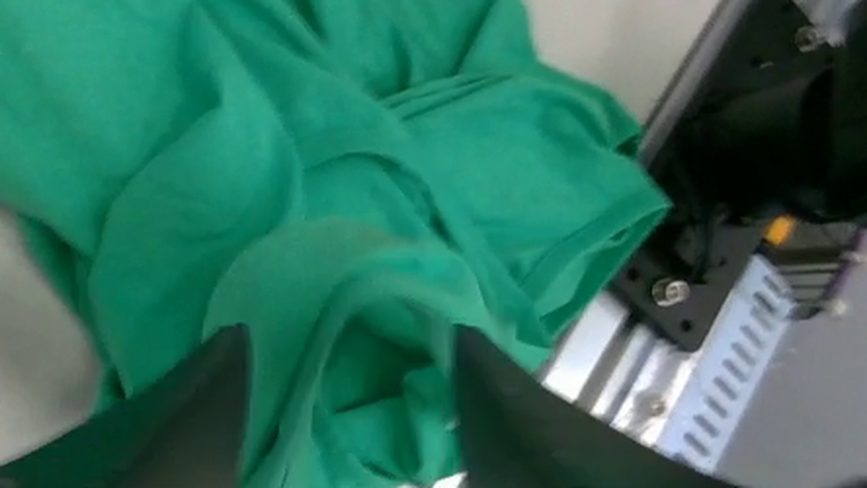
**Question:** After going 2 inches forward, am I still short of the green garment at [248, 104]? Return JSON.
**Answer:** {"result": true}

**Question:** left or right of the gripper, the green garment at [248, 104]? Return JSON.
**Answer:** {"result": "left"}

